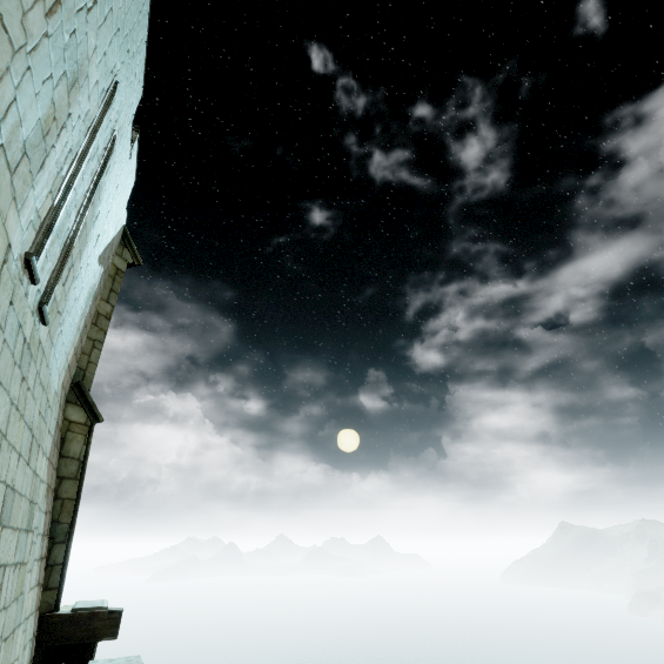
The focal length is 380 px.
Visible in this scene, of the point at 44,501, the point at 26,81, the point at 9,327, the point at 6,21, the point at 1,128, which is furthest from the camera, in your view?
the point at 44,501

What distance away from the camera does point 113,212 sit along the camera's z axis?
7.80 meters

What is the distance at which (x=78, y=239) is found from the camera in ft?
18.0

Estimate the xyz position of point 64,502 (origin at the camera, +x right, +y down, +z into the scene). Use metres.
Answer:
(-5.20, 3.25, 6.96)

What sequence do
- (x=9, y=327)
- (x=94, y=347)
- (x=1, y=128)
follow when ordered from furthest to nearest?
(x=94, y=347) > (x=9, y=327) > (x=1, y=128)

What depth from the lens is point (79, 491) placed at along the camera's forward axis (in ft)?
23.8

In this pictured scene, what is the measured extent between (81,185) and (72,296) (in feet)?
6.26

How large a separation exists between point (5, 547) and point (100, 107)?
5.41m

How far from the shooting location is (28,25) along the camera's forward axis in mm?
2683

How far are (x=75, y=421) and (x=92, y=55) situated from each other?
6.49m

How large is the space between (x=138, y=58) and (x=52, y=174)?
4.33m

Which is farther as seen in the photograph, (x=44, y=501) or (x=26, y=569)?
(x=44, y=501)

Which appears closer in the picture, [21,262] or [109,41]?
[21,262]

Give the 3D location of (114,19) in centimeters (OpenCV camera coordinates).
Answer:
(-286, -404, 471)

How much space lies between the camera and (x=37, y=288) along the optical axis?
419 centimetres

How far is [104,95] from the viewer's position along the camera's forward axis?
5.04 meters

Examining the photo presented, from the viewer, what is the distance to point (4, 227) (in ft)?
9.66

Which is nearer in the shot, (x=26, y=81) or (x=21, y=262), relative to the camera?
(x=26, y=81)

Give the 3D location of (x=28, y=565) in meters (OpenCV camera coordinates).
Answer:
(-4.25, 3.23, 5.02)

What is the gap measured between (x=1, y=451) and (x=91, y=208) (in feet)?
13.1

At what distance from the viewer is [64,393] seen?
7070mm

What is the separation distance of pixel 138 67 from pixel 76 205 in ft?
12.0

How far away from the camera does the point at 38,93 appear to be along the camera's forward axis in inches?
121
